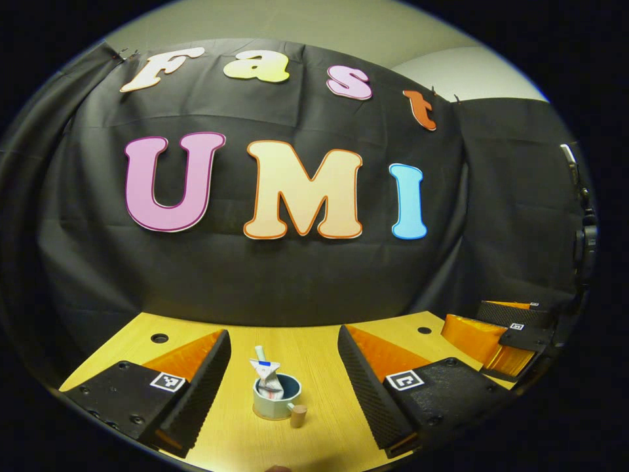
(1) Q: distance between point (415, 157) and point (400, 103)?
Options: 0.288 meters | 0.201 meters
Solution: 0.288 meters
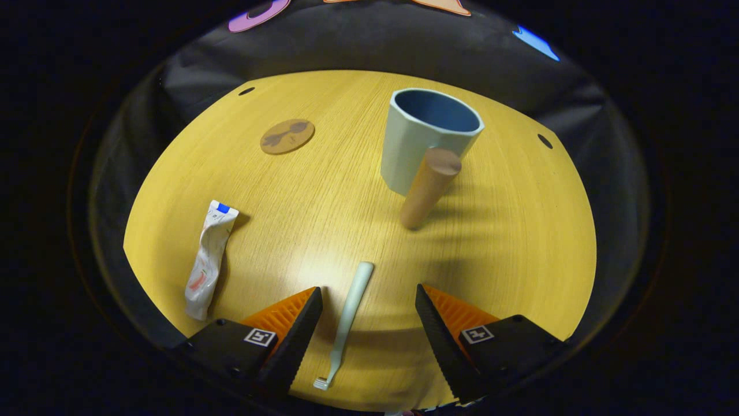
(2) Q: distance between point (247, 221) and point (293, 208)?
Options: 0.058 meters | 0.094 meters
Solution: 0.058 meters
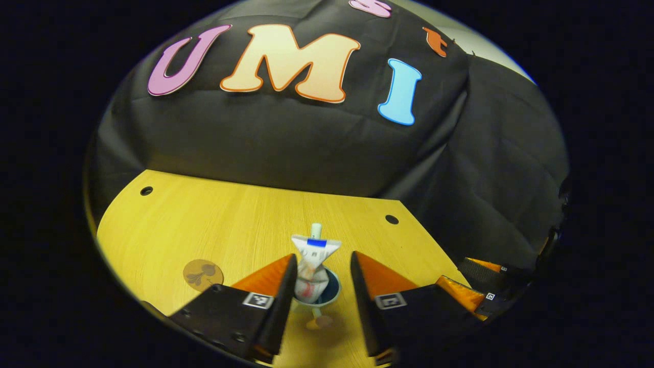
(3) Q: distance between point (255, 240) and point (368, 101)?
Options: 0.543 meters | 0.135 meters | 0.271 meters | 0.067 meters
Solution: 0.543 meters
